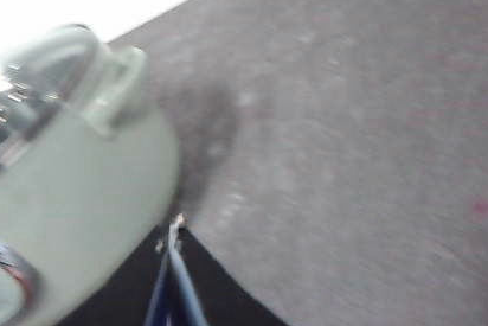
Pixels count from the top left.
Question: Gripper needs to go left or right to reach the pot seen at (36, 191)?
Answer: left

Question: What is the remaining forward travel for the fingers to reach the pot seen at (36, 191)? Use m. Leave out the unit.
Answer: 0.182

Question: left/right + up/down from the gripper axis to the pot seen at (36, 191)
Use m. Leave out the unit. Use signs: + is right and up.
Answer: -0.082, -0.080

